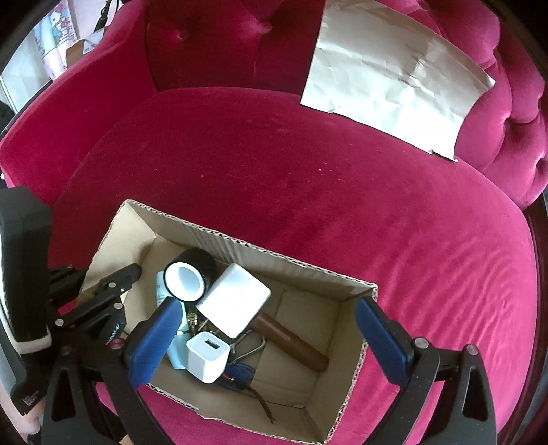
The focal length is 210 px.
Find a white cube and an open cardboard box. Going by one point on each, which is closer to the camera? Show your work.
White cube: pixel (235, 305), depth ≈ 15.6 cm
Open cardboard box: pixel (360, 352), depth ≈ 10.8 cm
Depths: 10.8 < 15.6
Answer: open cardboard box
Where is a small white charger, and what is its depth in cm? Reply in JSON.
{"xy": [207, 356], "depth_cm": 12.9}
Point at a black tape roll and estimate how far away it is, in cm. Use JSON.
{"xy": [190, 274], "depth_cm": 14.8}
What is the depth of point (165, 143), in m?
0.262
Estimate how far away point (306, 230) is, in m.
0.209
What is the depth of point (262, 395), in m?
0.146
